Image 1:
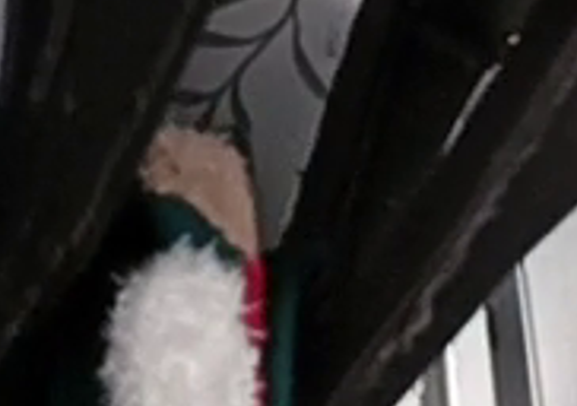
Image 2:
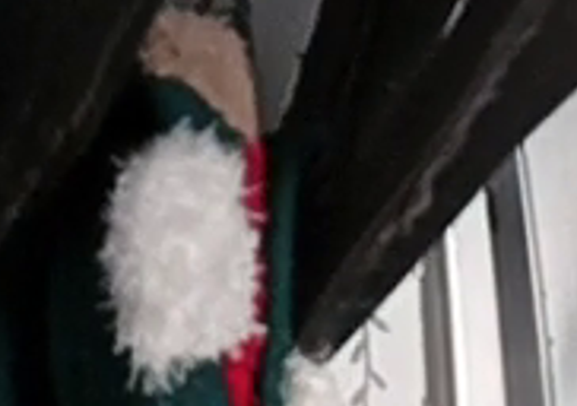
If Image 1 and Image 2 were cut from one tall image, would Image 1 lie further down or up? up
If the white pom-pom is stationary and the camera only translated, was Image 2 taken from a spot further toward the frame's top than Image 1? no
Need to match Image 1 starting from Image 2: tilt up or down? up
